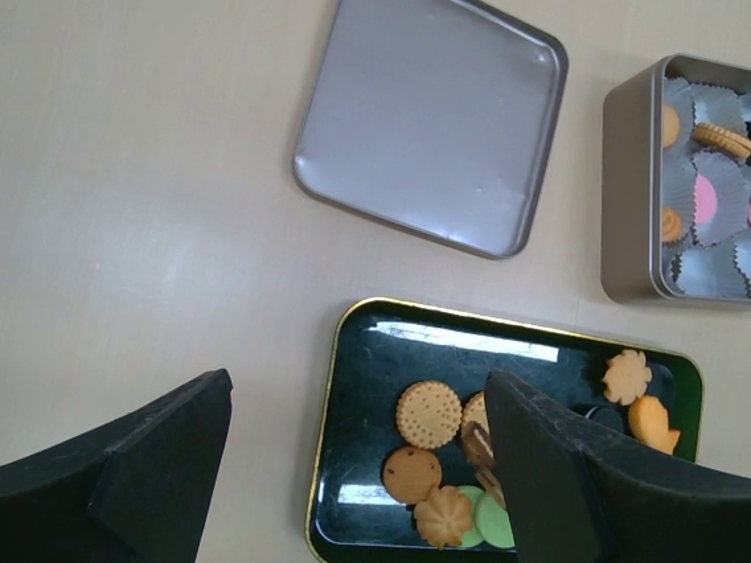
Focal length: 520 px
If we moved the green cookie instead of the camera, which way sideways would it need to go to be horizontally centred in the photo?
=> left
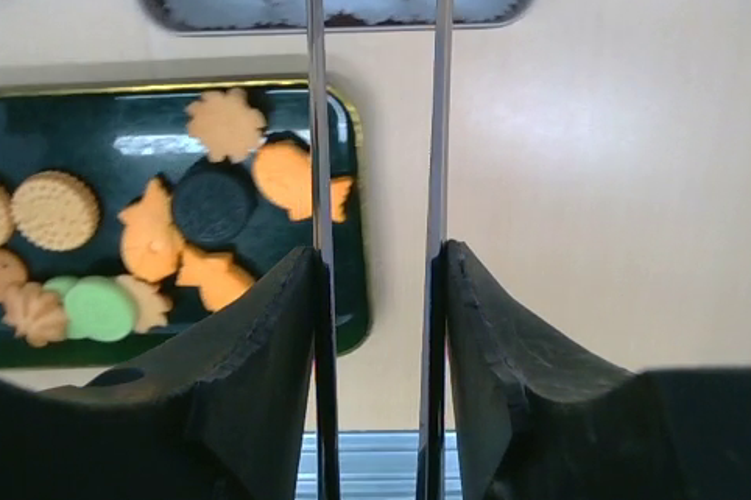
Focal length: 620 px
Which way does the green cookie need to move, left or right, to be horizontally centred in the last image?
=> right
